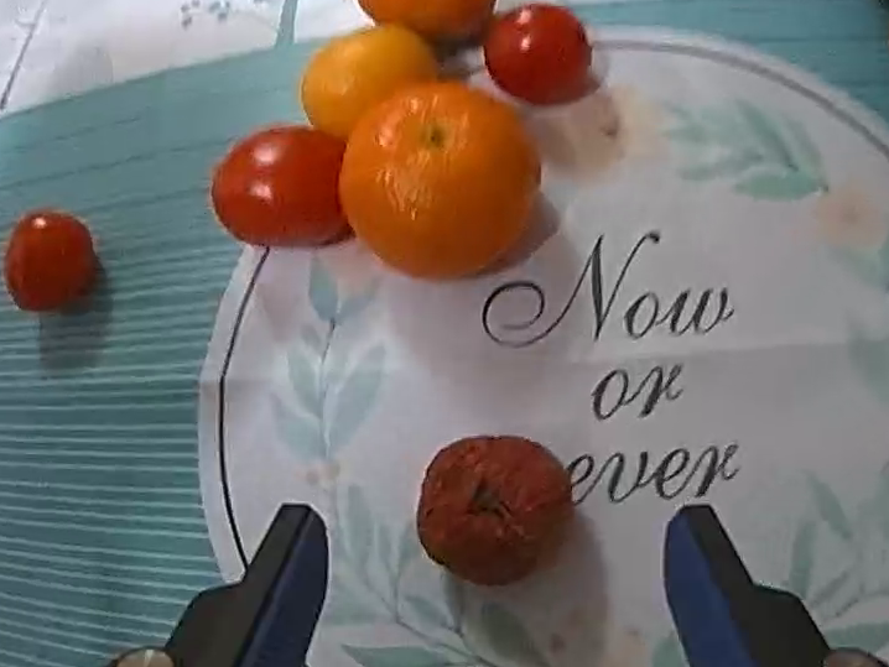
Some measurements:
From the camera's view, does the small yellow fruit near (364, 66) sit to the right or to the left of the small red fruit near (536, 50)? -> Left.
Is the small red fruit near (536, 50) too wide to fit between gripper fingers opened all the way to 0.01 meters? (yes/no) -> Yes.
